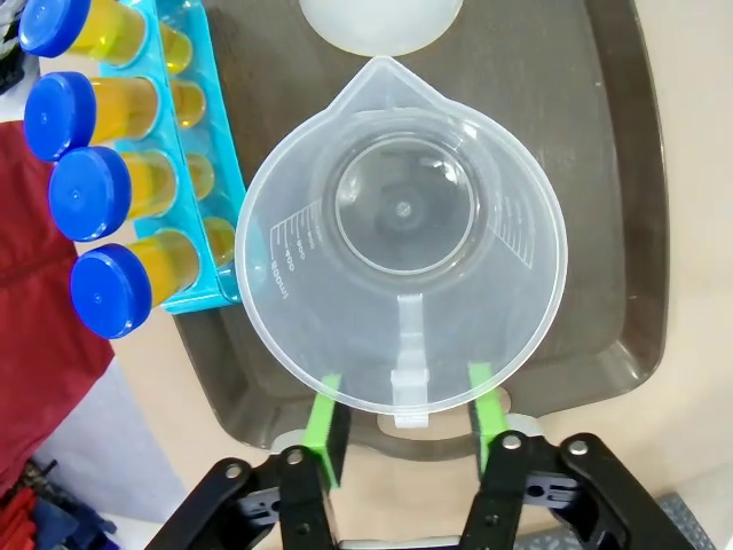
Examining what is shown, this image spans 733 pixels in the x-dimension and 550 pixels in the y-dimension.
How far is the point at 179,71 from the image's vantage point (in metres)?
0.180

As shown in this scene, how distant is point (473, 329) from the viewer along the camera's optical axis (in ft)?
0.484

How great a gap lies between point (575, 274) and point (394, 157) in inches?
4.91

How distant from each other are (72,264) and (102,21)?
0.989 ft

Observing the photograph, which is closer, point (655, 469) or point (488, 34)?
point (488, 34)

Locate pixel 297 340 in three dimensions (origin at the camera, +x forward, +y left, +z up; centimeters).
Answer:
(12.9, 2.3, -1.9)

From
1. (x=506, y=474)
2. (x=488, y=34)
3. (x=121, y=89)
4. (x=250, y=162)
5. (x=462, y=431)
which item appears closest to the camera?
(x=506, y=474)

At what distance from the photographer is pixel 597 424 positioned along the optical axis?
26.3cm

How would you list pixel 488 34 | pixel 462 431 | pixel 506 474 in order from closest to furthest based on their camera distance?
pixel 506 474 < pixel 488 34 < pixel 462 431

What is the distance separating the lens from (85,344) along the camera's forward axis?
368 mm

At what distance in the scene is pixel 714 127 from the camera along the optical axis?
187 millimetres

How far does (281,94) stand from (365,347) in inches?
5.66

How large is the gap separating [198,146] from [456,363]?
155 millimetres

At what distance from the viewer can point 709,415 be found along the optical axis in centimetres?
25.4

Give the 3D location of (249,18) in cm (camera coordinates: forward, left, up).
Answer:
(19.2, 6.7, 14.5)

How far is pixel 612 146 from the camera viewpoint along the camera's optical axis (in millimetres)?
198

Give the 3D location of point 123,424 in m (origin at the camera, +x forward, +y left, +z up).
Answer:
(1.531, 1.084, -0.627)

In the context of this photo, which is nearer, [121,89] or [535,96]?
[121,89]

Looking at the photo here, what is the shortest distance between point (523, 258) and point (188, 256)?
138mm

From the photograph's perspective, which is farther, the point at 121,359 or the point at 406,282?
the point at 121,359

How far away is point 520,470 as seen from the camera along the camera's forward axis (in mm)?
86

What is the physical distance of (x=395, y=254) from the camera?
22.3cm

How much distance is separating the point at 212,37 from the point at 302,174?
0.444 feet
